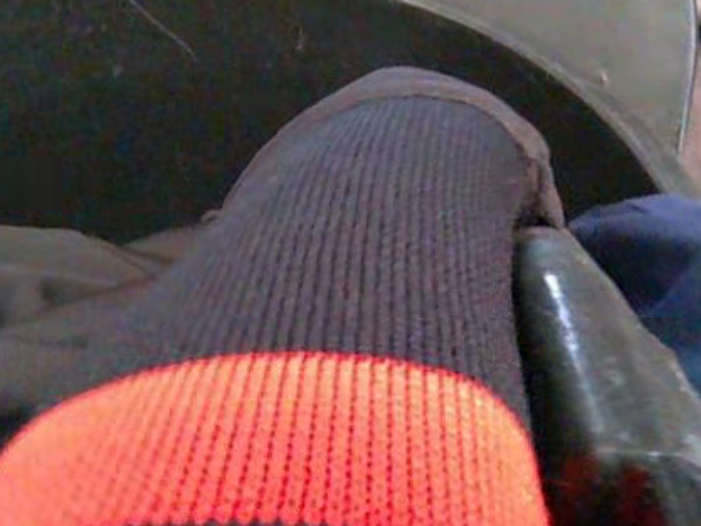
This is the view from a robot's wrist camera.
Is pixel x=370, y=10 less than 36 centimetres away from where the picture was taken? yes
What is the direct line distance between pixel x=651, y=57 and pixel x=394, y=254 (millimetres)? 276 millimetres
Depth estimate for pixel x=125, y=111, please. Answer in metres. 0.282 metres
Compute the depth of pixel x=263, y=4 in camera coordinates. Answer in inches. 10.3 inches
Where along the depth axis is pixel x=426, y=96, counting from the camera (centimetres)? 9.1 centimetres
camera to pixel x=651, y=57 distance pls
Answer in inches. 11.5 inches
